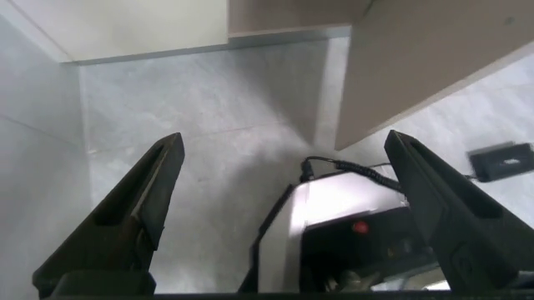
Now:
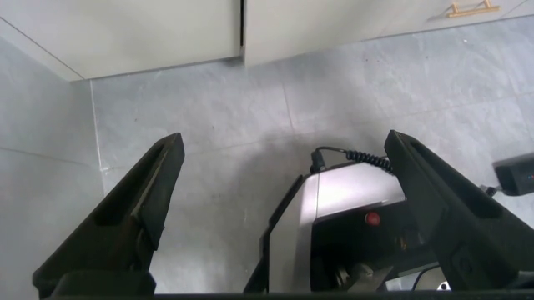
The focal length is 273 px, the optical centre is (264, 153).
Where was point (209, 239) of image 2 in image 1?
[195, 222]
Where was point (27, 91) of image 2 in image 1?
[17, 64]
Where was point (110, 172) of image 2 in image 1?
[98, 154]
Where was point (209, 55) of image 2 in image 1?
[197, 41]
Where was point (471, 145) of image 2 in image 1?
[447, 135]
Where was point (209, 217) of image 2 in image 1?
[196, 200]
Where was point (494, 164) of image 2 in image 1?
[468, 153]
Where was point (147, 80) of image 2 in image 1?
[137, 67]
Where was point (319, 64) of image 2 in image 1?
[303, 57]
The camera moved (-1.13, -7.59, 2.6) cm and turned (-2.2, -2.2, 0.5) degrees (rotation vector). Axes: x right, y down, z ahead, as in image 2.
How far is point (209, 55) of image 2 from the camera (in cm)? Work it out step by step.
Match in image 1: (197, 41)
Lens distortion: small
Corrected for the turn = (197, 41) rotated by (2.2, 2.2, -0.5) degrees = (206, 30)
Disparity in y = 30 − 55 = -25 px
Pixels from centre = 30 − 153 = -123 px
Depth = (focal length × move down − pixels from centre × move ahead) / disparity = (273 × (-7.59) − (-123) × 2.6) / (-25) = (-2072.07 − (-319.8)) / (-25) = -1752.27 / (-25) = 70.1 cm
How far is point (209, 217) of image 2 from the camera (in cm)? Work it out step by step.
Match in image 1: (196, 200)
Lens distortion: small
Corrected for the turn = (196, 200) rotated by (2.2, 2.2, -0.5) degrees = (208, 189)
Disparity in y = 189 − 217 = -28 px
Pixels from centre = 189 − 153 = 36 px
Depth = (focal length × move down − pixels from centre × move ahead) / disparity = (273 × (-7.59) − 36 × 2.6) / (-28) = (-2072.07 − 93.6) / (-28) = -2165.67 / (-28) = 77.3 cm
